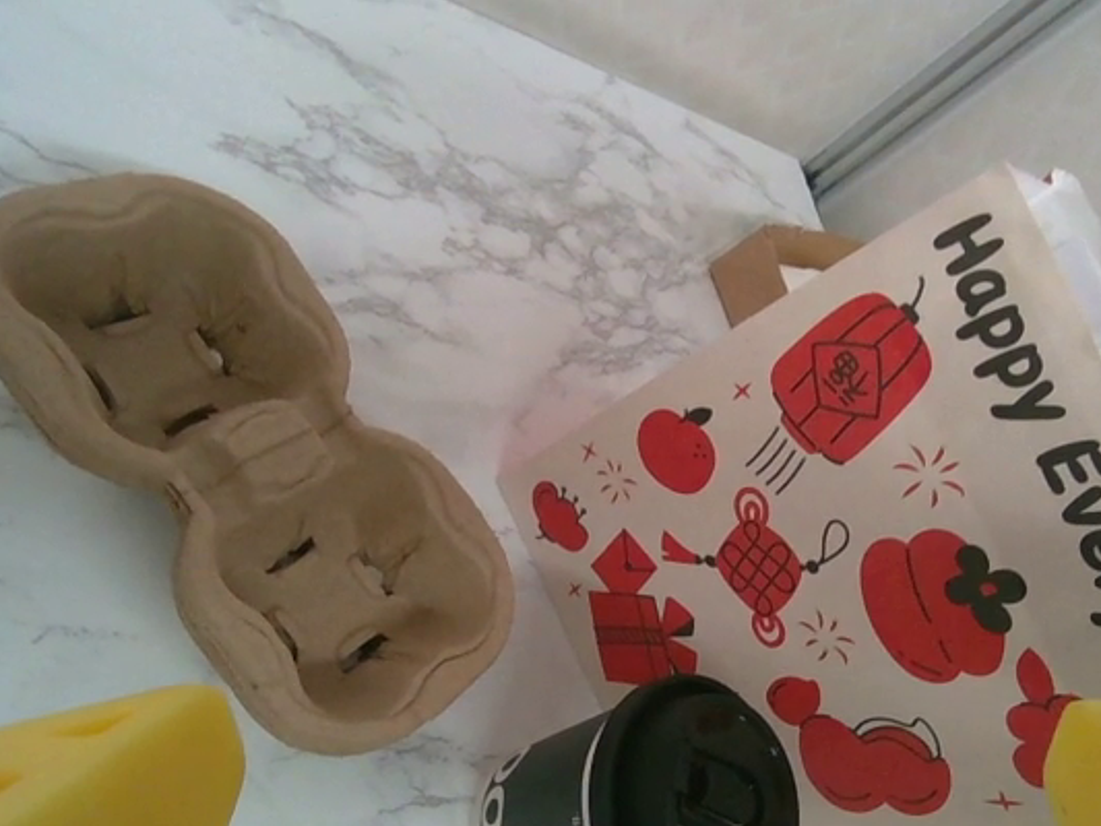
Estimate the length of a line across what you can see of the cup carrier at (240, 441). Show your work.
True size ~ 21.6 cm
Edge pixels: (47, 184), (443, 711)
Apparent size = sqrt((443 - 47)**2 + (711 - 184)**2) = 659 px
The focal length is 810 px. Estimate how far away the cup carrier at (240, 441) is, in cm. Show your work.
Depth = focal length * true size / apparent size = 810 * 21.6 / 659 = 26.5 cm
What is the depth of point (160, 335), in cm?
30.6
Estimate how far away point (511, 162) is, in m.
0.51
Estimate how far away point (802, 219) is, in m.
0.76
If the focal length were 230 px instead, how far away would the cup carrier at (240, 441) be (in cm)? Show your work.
Depth = focal length * true size / apparent size = 230 * 21.6 / 659 = 7.5 cm
